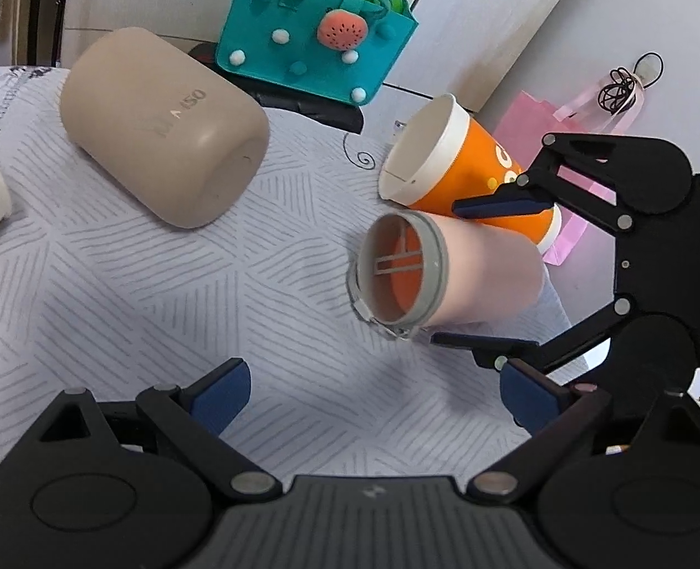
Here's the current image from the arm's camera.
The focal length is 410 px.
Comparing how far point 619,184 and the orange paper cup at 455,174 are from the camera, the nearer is point 619,184.
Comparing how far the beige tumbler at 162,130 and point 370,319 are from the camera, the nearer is the beige tumbler at 162,130.
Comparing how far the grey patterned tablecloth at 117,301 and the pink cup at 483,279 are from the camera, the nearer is the grey patterned tablecloth.
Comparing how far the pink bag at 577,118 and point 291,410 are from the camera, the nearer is point 291,410.
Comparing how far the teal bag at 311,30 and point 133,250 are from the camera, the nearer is point 133,250.
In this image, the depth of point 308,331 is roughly 0.202 m.
